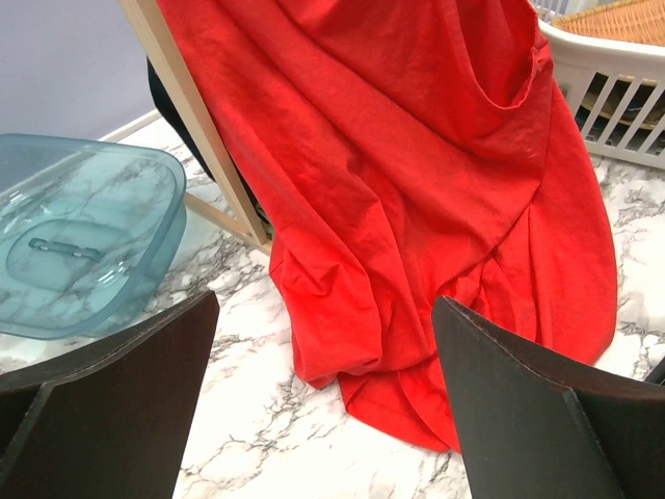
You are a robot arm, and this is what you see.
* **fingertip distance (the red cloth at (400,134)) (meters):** 0.259
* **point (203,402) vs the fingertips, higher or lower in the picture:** lower
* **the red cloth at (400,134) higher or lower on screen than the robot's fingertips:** higher
